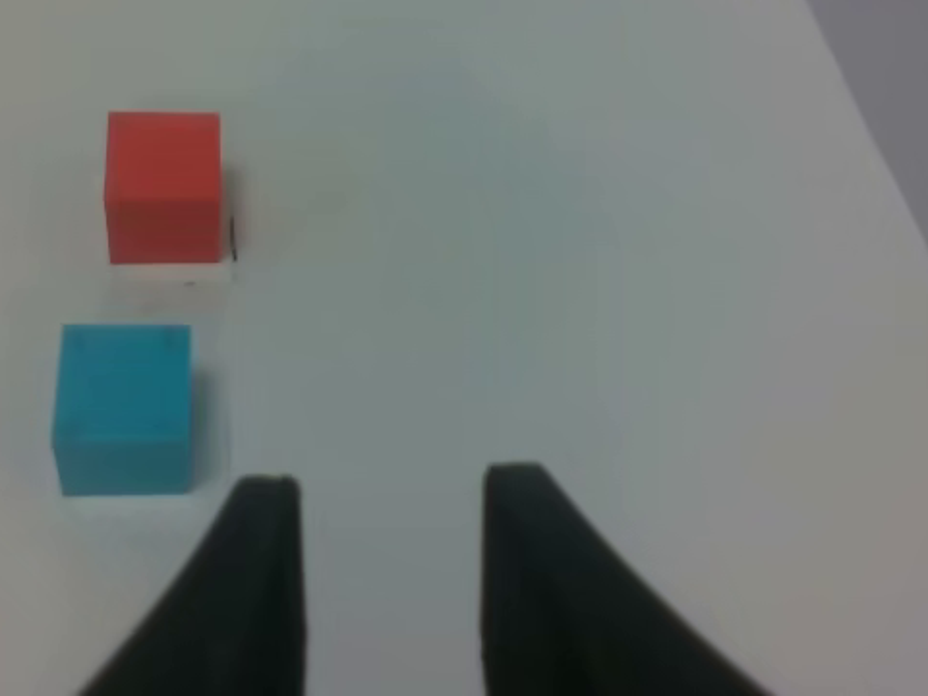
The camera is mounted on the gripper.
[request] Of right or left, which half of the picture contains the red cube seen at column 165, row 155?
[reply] Left
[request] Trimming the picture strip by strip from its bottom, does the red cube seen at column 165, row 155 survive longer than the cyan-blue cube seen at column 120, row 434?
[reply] Yes
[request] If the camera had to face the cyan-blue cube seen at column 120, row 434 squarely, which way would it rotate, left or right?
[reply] Left
